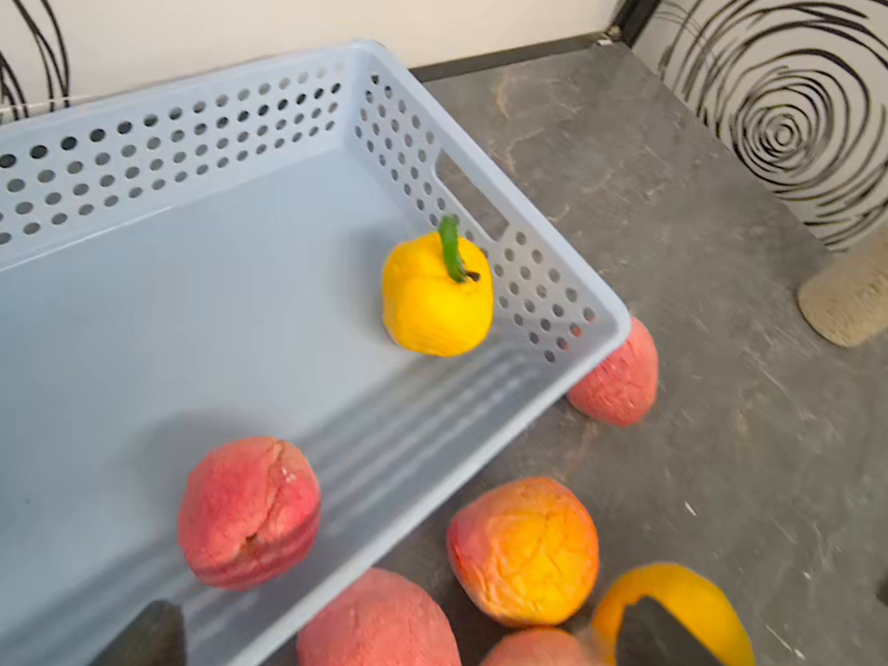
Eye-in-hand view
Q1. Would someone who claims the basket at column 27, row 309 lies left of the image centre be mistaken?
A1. no

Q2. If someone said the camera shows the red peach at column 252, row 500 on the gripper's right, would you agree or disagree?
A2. disagree

